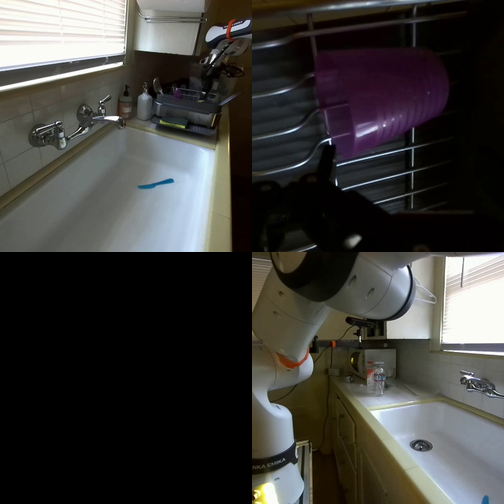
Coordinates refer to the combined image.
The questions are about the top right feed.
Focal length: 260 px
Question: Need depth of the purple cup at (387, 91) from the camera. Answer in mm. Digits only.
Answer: 162

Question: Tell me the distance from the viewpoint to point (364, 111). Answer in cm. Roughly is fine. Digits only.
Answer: 15

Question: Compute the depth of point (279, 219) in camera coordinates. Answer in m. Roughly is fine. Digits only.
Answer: 0.11

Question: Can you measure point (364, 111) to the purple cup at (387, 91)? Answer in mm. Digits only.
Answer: 21

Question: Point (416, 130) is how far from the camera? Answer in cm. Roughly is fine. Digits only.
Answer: 27

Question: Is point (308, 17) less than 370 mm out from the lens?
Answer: yep

